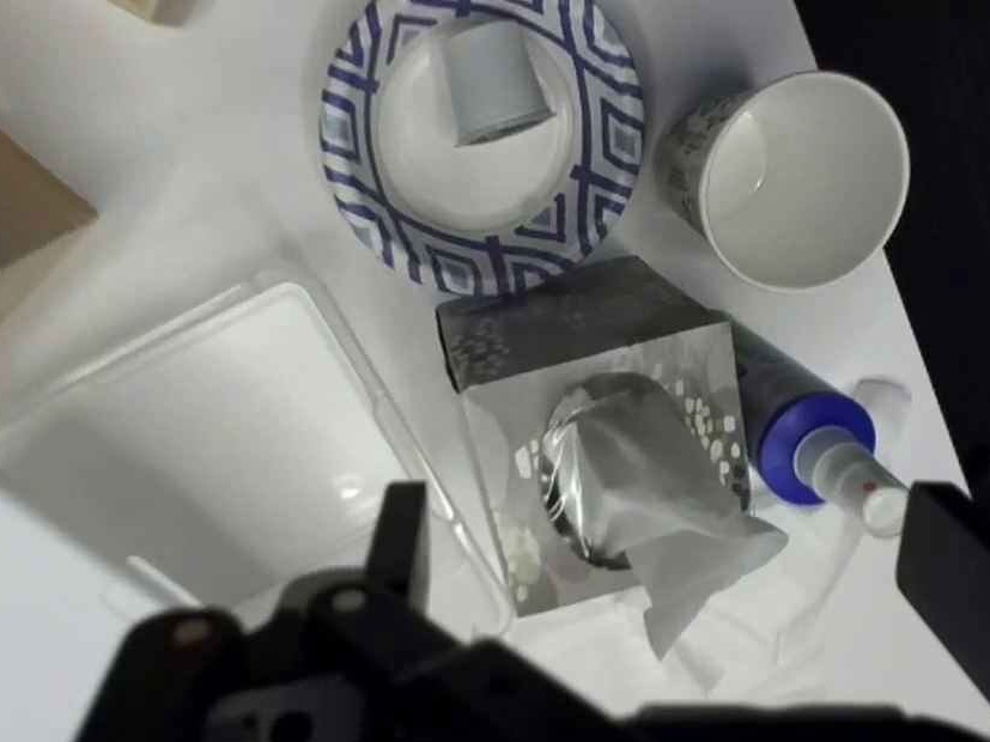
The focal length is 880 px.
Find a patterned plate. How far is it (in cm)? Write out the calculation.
Location: (497, 263)
Edges: (321, 138), (643, 138)
Size in pixels = 643 - 321 = 322 px
Real size ≈ 14.7 cm
Distance = focal length · real size / size in pixels = 880 · 14.7 / 322 = 40.2 cm
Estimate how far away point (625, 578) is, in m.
0.388
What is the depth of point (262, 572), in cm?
50.4
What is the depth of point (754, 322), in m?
0.492
